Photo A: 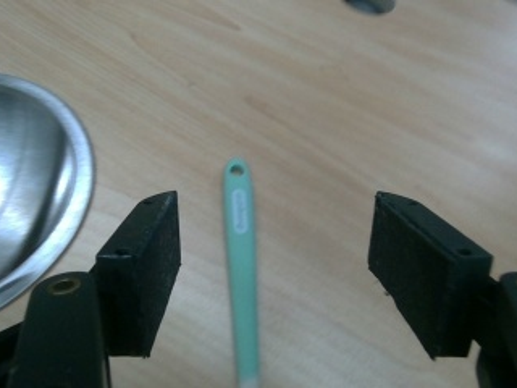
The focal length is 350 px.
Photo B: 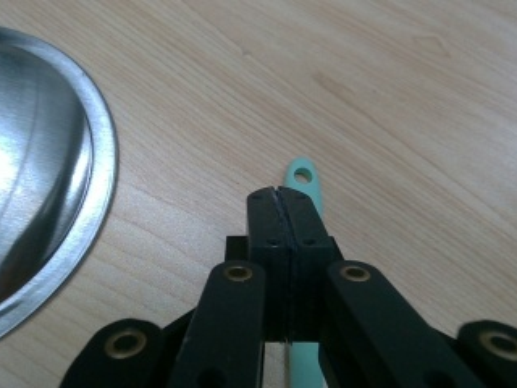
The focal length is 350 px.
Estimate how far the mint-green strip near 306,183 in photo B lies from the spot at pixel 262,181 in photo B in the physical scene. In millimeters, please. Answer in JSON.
{"answer_mm": 19}
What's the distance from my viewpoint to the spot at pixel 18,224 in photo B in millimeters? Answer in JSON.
{"answer_mm": 127}
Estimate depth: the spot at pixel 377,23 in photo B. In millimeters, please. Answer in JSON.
{"answer_mm": 189}
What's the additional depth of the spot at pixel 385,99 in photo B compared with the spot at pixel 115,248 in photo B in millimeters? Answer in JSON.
{"answer_mm": 40}
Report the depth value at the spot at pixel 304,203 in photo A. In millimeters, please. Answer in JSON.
{"answer_mm": 195}
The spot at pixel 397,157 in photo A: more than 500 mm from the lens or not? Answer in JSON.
{"answer": false}
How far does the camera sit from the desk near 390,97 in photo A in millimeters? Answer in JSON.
{"answer_mm": 242}
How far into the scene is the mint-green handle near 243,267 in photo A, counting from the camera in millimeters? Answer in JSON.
{"answer_mm": 170}
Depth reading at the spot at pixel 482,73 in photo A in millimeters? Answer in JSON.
{"answer_mm": 268}
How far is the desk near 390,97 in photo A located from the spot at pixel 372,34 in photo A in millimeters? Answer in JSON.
{"answer_mm": 62}
